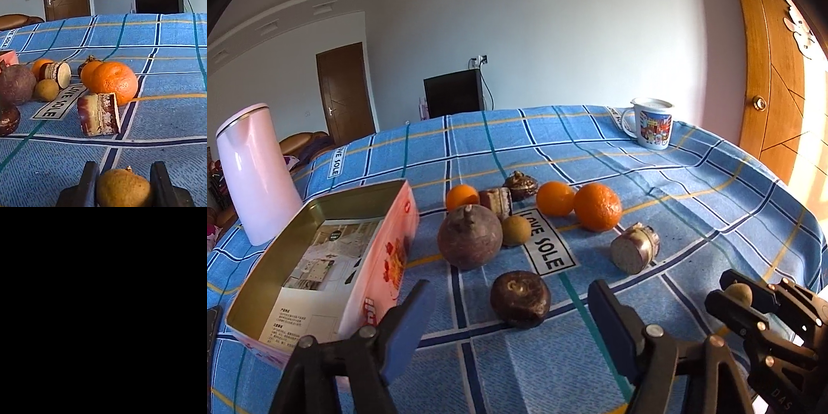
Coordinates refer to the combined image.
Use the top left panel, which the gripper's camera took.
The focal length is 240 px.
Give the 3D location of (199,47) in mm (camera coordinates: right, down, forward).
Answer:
(182, -108, 422)

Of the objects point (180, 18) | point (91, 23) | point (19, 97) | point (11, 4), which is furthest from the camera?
point (11, 4)

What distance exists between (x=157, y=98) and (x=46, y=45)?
37.0cm

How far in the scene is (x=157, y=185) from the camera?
9.3 centimetres

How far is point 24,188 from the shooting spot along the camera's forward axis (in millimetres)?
142

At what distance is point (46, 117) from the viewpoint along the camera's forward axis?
231mm

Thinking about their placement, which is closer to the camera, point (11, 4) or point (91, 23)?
point (91, 23)

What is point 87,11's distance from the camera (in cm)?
449.6

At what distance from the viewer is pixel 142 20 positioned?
1.654 ft

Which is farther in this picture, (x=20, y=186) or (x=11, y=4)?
(x=11, y=4)

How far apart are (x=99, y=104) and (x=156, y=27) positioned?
36.3cm

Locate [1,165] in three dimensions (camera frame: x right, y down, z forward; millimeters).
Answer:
(-78, 46, 166)

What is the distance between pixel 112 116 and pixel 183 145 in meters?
0.056

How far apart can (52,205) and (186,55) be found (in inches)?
13.20

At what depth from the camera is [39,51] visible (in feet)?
1.699

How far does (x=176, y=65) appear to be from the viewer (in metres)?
0.338

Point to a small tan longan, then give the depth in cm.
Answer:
[124,195], 9.4 cm

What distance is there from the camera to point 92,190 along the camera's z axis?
0.316ft
